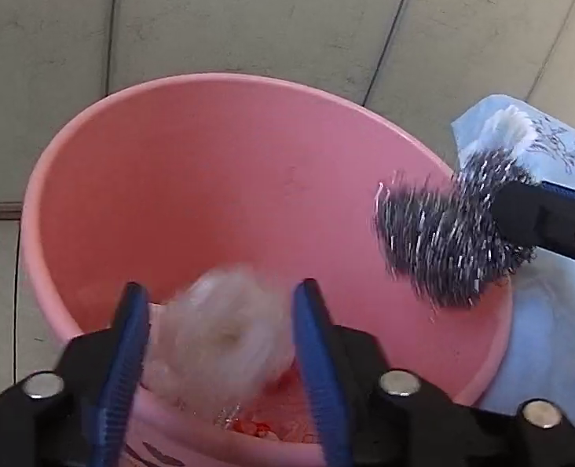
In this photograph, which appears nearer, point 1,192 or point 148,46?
point 148,46

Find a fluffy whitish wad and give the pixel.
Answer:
[219, 338]

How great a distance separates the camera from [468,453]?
0.072 meters

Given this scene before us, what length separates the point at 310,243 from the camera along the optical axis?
0.347m

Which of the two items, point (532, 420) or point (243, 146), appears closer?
point (532, 420)

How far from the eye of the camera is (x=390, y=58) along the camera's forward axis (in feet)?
2.288

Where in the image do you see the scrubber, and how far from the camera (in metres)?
(448,236), 0.163 metres

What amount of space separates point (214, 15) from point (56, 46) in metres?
0.202

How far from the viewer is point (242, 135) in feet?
0.985

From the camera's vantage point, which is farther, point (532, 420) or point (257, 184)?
point (257, 184)

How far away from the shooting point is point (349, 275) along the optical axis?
339 millimetres

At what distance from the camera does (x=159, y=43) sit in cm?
56.1

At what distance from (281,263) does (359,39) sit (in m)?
0.432

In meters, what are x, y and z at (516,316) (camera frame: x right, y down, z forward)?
(0.111, 0.042, 0.214)

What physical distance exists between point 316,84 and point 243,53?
130mm

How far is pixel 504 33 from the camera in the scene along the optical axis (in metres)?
0.731

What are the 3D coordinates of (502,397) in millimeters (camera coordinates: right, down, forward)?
(90, 70, 180)

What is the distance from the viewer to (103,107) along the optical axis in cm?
22.1

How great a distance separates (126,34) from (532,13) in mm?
681

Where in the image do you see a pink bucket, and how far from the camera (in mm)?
[228,190], 324 mm
